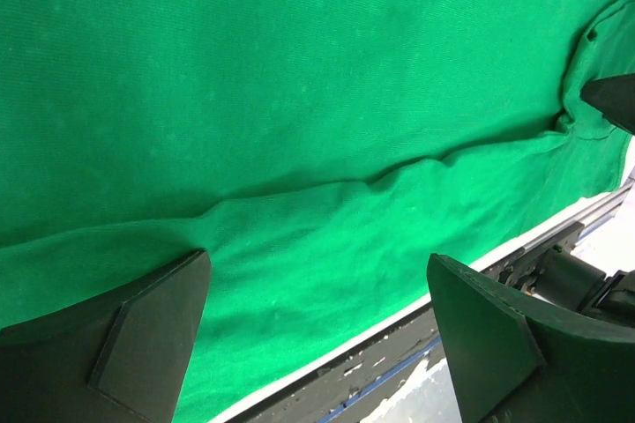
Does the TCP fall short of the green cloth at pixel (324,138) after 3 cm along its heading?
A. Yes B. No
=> A
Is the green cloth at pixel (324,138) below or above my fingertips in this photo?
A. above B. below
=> A
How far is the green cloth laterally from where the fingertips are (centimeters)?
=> right by 0.4 cm
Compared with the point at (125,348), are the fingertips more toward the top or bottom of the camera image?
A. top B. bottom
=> A
